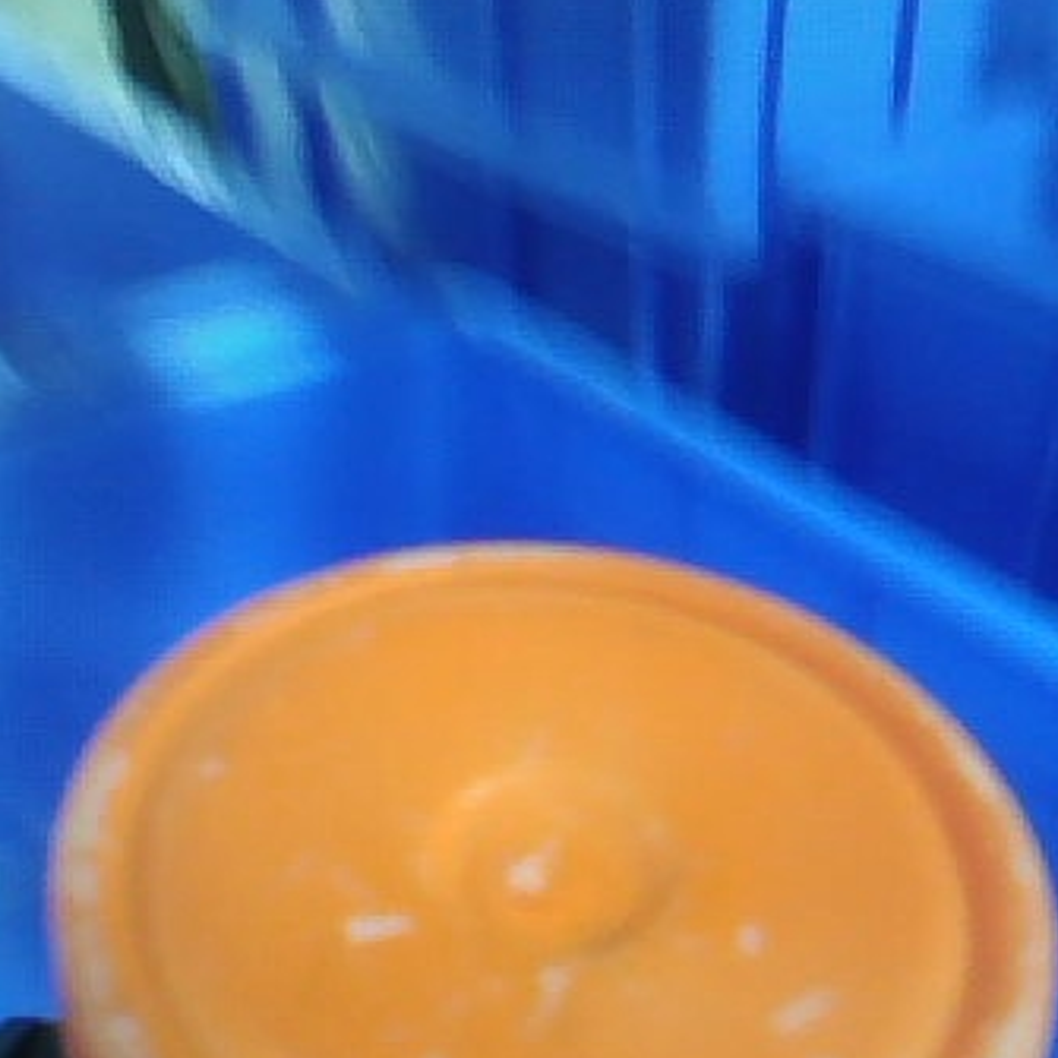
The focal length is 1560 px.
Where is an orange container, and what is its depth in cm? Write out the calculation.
Position in the image: (560, 942)
Edge pixels: (67, 1021), (1050, 1021)
Apparent size = 1050 - 67 = 983 px
Real size ≈ 4.7 cm
Depth = focal length · real size / apparent size = 1560 · 4.7 / 983 = 7.5 cm
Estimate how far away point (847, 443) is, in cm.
56.4
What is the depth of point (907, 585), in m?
0.336
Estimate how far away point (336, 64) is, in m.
0.726
